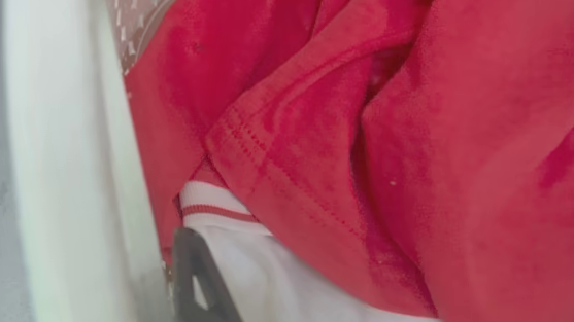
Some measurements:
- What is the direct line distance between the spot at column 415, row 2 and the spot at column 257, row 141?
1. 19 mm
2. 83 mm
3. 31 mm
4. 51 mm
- 2
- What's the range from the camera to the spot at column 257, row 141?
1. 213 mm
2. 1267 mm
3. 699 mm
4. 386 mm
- 1
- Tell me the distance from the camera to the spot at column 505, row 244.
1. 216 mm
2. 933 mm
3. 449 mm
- 1
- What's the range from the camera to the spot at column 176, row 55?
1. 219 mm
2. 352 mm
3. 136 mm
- 1
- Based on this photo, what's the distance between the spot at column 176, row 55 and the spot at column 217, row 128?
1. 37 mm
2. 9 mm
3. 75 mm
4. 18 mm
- 1
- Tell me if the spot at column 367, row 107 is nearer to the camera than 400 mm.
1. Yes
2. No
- 1
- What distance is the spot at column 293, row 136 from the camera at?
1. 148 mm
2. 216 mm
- 2
